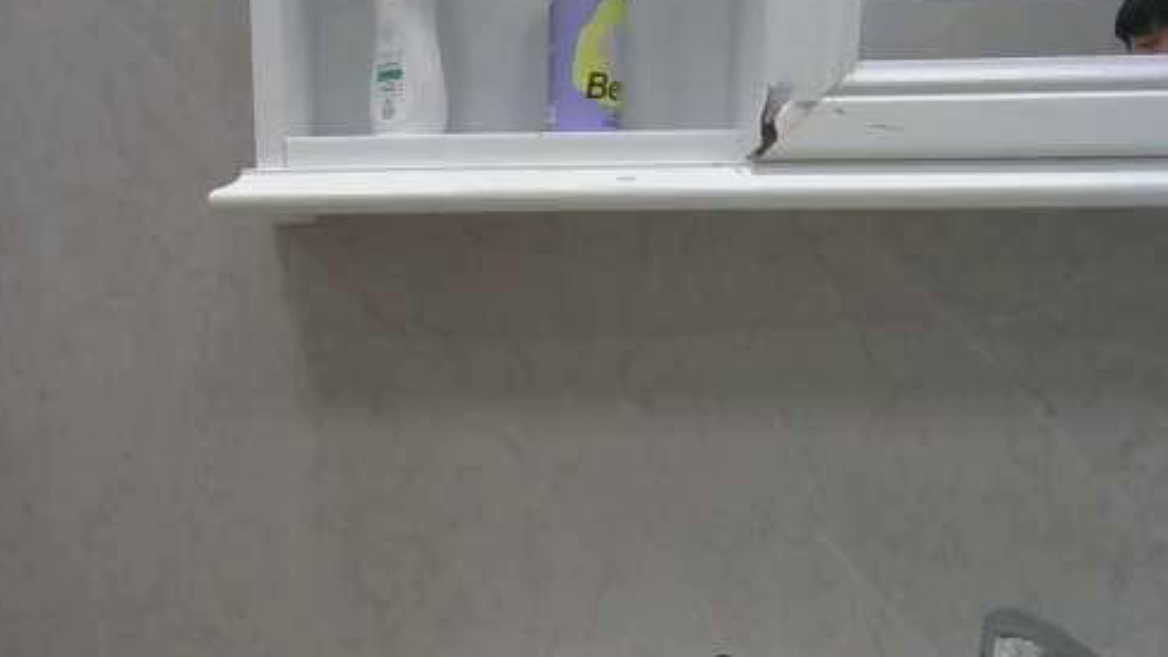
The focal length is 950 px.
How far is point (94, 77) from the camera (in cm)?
64.0
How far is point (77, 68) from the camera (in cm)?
63.9
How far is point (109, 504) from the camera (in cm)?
69.8
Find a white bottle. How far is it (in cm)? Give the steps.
Pixel: (408, 99)
Opposite edges: (375, 3), (437, 3)
Size in the image = 437 - 375 = 62 px
True size ~ 3.6 cm
Depth = focal length * true size / size in the image = 950 * 3.6 / 62 = 55.2 cm
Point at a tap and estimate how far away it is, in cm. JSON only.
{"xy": [1027, 648], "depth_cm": 55.4}
